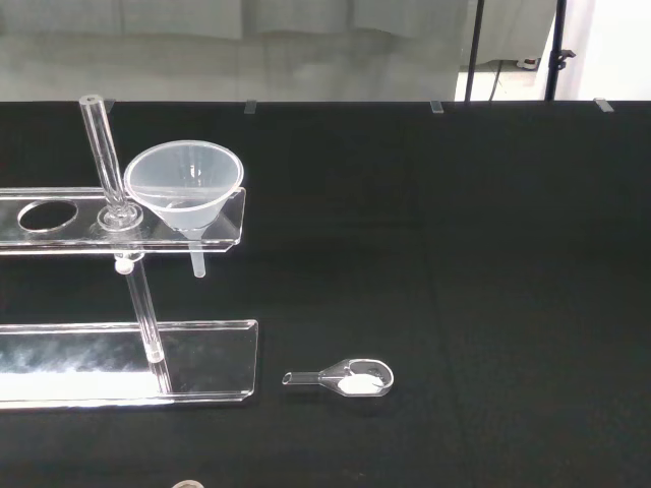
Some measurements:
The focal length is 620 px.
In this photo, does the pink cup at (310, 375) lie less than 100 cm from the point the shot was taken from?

not in frame

